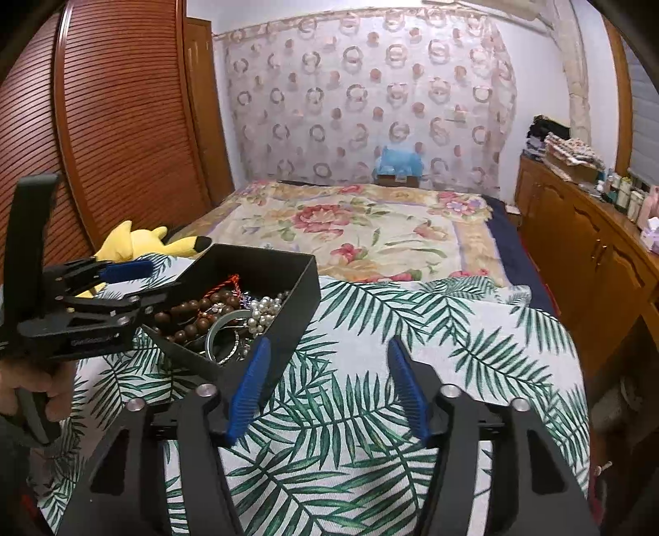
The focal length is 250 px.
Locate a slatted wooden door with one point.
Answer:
(123, 123)

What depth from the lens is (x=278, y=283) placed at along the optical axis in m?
0.259

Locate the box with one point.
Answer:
(267,263)

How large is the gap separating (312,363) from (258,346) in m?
0.112

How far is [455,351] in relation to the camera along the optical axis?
0.197 metres

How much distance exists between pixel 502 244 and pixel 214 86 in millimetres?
2419

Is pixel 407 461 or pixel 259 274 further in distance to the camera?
pixel 259 274

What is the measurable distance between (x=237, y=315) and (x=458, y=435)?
204 mm

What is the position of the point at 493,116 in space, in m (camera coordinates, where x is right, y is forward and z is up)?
(1.198, 1.262, 1.174)

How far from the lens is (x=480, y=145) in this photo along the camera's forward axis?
1.444m

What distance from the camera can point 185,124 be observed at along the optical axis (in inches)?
38.16

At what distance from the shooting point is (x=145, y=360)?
21.2cm

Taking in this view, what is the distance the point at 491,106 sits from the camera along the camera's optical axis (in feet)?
4.027

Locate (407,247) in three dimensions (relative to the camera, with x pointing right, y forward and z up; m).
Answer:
(0.273, 0.838, 0.107)

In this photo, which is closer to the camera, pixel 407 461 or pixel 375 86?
pixel 407 461

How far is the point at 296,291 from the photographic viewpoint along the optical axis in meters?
0.200

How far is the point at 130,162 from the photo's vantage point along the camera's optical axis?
29.13 inches

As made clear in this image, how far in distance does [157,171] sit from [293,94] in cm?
129.7

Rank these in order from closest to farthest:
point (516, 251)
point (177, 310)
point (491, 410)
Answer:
point (491, 410) < point (177, 310) < point (516, 251)
